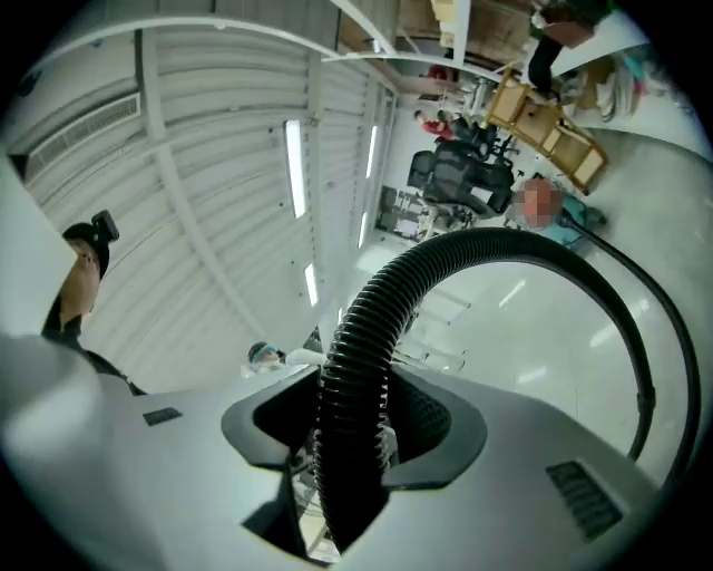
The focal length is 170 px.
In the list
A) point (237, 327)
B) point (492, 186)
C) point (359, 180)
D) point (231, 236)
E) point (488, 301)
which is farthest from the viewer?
point (359, 180)

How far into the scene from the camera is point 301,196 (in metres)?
2.095

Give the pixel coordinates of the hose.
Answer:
(347, 389)

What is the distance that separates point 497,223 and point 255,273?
11.417 feet

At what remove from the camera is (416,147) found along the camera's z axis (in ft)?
12.903

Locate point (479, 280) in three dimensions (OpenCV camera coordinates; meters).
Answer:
(1.572, -0.037, 1.838)

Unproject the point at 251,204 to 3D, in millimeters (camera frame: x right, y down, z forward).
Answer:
(-1324, -1013, 1862)

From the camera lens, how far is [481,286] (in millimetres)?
1729

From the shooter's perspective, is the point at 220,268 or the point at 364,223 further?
the point at 364,223

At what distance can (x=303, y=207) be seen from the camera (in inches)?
88.33

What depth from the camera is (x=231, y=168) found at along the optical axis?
1.395 meters

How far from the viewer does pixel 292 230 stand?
2.820 meters

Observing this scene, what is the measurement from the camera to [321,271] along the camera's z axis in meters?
4.131

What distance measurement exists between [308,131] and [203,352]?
3.611 m

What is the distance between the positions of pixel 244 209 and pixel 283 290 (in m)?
1.820

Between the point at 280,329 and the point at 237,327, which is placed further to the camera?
the point at 280,329

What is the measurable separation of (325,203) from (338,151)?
1123mm

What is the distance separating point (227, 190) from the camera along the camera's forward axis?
58.61 inches
